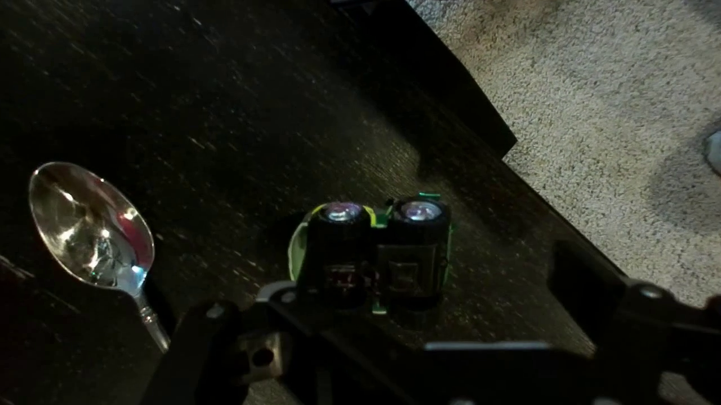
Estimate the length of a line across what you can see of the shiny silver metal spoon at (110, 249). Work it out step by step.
True span ≈ 4.2 cm
Edges: (80, 280), (143, 218)
Apparent span = √((143 − 80)² + (280 − 218)²) = 88 px
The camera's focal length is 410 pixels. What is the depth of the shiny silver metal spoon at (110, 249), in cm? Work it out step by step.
Distance = focal length × true span ÷ apparent span = 410 × 4.2 ÷ 88 = 19.6 cm
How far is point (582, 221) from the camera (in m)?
0.727
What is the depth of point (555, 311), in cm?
27.5
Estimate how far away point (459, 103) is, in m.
0.544
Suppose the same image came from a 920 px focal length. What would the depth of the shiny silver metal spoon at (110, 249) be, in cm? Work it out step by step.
Distance = focal length × true span ÷ apparent span = 920 × 4.2 ÷ 88 = 43.9 cm
